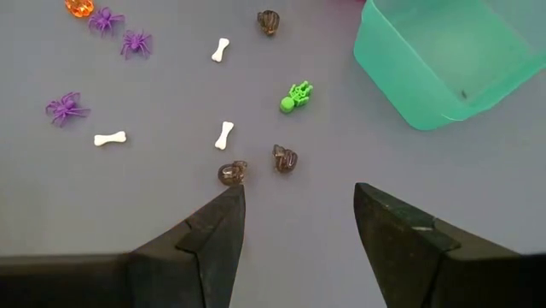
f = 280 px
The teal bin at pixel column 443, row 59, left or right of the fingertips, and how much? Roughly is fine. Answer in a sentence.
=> The off-center distance of the teal bin at pixel column 443, row 59 from the gripper centerline is 164mm to the right.
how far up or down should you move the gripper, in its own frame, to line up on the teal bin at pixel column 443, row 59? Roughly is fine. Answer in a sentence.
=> In tool coordinates, the vertical delta from the gripper's pointing axis to the teal bin at pixel column 443, row 59 is 48mm up.
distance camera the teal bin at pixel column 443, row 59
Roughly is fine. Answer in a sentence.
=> The camera is separated from the teal bin at pixel column 443, row 59 by 279mm.
